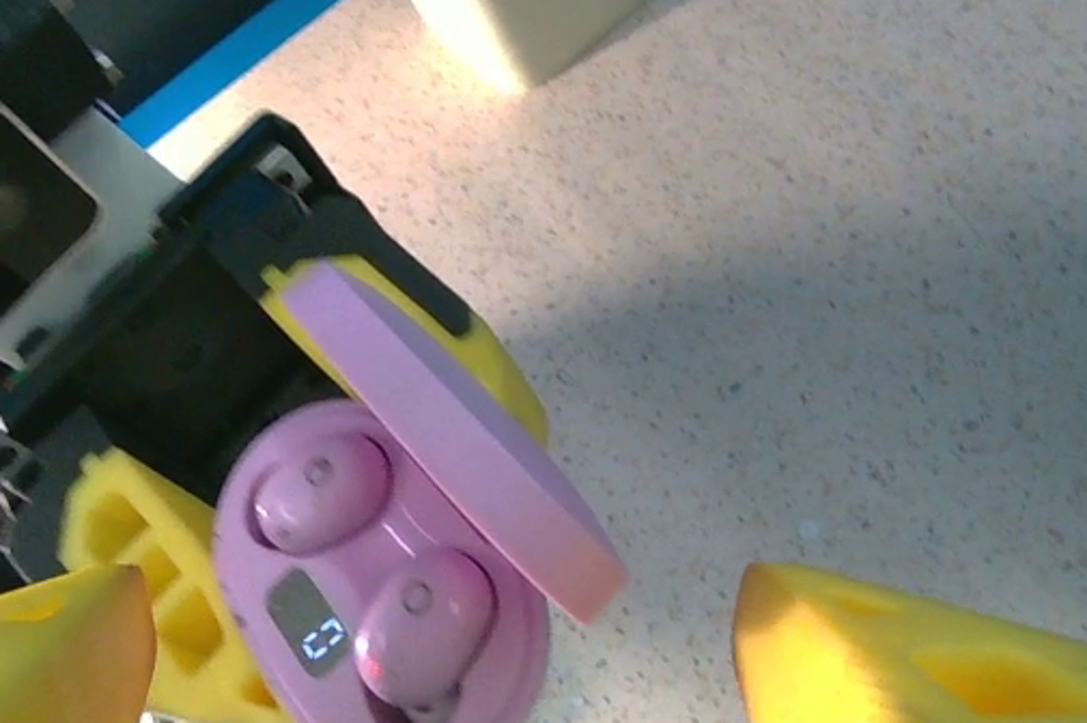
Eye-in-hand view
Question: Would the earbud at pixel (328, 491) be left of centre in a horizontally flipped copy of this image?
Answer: No

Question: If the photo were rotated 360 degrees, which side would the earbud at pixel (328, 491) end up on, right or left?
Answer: Left

